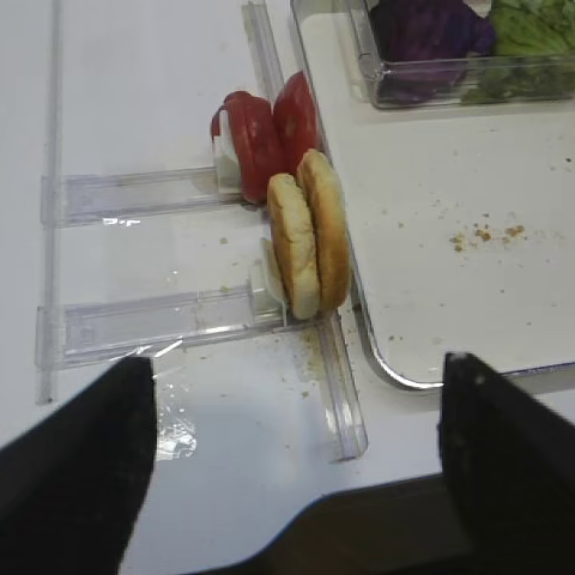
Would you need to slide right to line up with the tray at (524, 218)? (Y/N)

Y

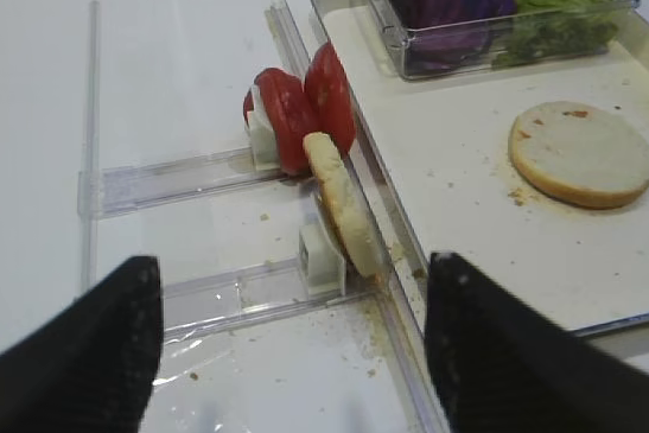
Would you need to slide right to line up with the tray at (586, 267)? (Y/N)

Y

